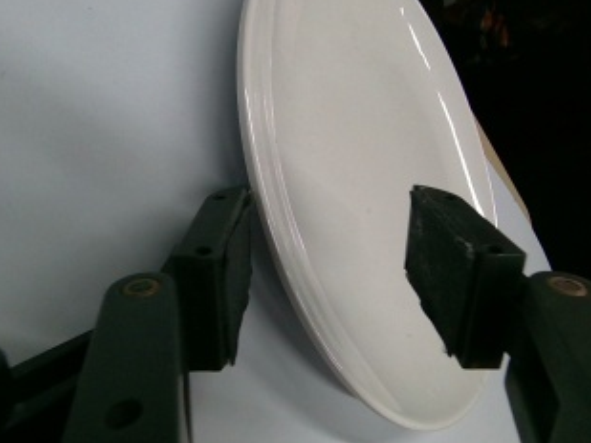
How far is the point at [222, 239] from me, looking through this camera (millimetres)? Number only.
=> 75
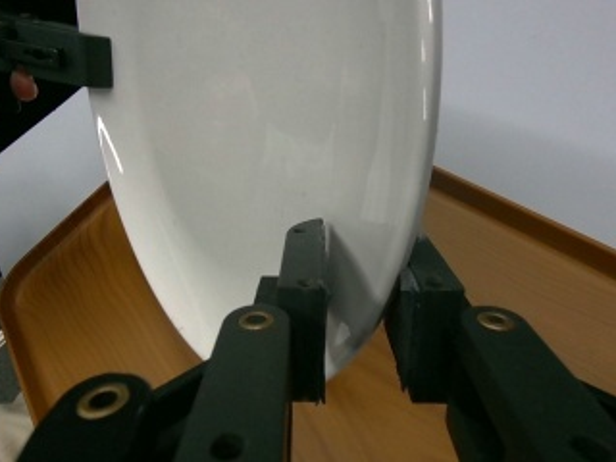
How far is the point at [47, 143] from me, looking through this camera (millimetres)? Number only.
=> 474
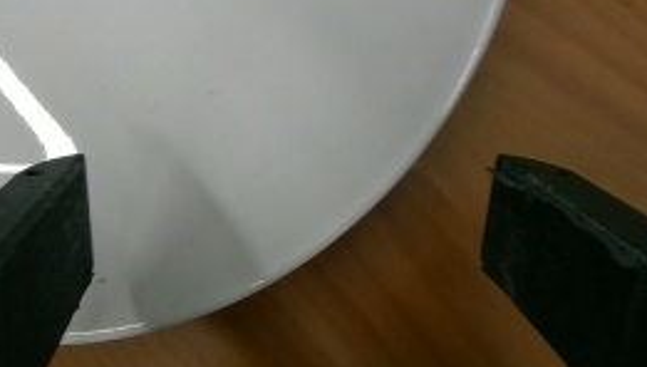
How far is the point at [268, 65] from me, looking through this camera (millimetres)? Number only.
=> 118
